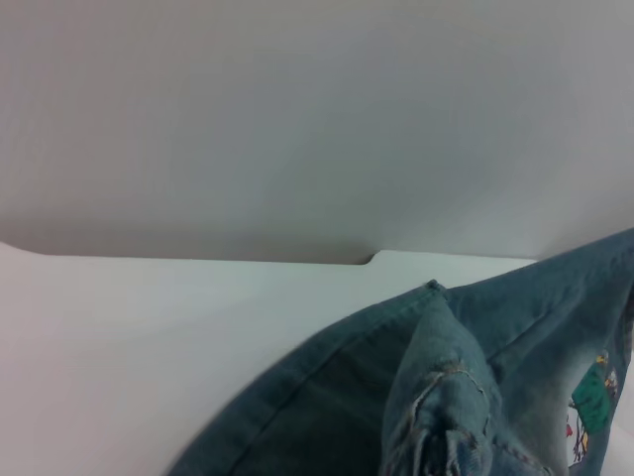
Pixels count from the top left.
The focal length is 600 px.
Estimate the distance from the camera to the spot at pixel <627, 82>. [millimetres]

About 611 millimeters

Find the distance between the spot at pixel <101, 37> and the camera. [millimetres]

About 301 millimeters

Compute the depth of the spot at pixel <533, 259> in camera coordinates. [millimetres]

About 838 millimeters

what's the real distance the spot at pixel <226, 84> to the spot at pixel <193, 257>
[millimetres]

About 152 millimeters

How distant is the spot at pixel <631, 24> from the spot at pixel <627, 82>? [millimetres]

About 91 millimeters

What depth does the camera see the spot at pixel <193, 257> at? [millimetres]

About 461 millimeters

